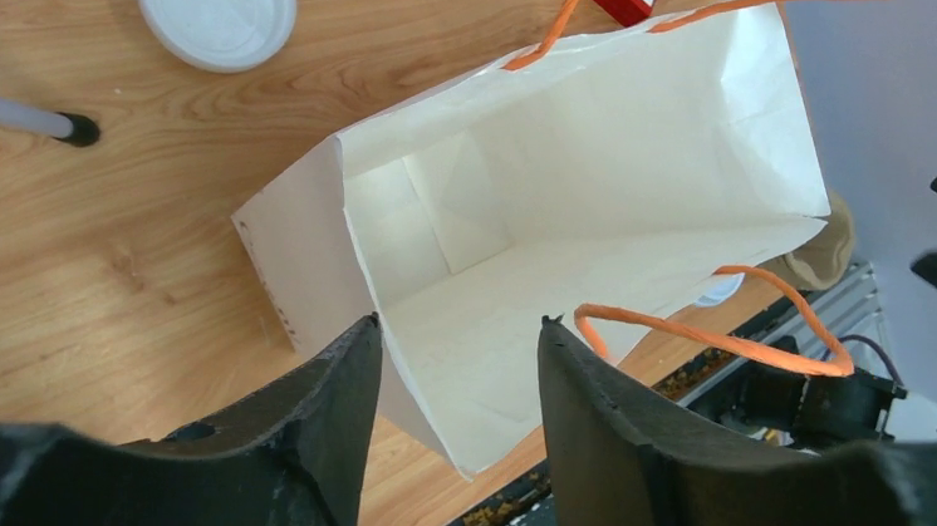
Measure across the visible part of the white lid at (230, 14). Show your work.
Real size ≈ 8.9 cm
Edge pixels: (143, 14), (294, 14)
Apparent size = 294 − 143 = 151 px
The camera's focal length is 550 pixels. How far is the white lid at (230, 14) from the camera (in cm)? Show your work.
Depth = focal length × real size / apparent size = 550 × 8.9 / 151 = 32.4 cm
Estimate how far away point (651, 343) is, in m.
0.566
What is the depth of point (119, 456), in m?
0.039
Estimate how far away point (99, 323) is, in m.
0.345
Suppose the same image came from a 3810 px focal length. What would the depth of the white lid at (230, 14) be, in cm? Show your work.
Depth = focal length × real size / apparent size = 3810 × 8.9 / 151 = 224.6 cm
